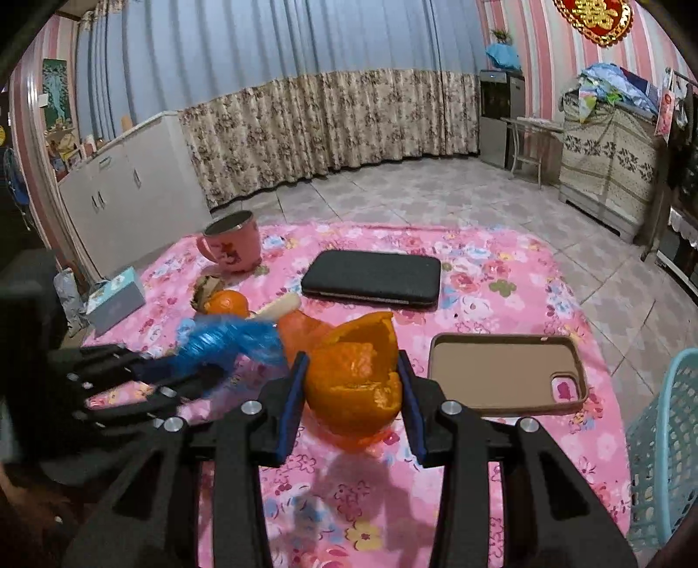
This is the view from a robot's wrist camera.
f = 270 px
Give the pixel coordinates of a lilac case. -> No lilac case in this image.
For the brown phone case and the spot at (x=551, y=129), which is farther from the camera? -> spot at (x=551, y=129)
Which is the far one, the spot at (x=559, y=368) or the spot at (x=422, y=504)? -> spot at (x=559, y=368)
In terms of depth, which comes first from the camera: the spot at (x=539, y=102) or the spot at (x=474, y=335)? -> spot at (x=474, y=335)
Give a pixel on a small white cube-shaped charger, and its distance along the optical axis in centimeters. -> Not in frame.
